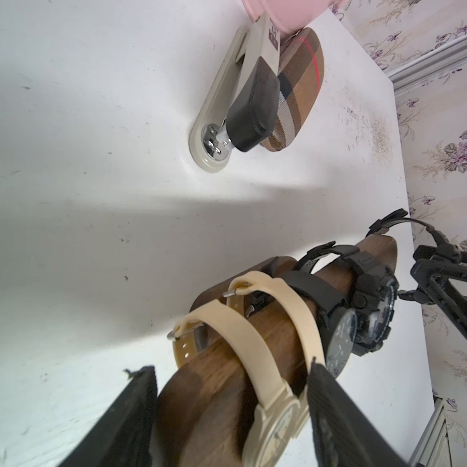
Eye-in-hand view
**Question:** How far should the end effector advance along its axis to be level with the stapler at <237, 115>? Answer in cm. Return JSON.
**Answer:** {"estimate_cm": 12.5}

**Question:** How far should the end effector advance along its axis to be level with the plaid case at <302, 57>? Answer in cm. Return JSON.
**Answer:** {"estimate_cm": 24.3}

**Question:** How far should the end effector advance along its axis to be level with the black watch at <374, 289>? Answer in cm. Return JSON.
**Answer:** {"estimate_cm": 7.7}

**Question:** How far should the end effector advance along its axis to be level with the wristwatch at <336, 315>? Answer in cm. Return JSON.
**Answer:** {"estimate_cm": 4.6}

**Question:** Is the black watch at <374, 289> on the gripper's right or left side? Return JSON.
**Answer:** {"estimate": "right"}

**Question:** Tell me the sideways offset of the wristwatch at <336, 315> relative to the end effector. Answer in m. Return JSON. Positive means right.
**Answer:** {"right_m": 0.056}

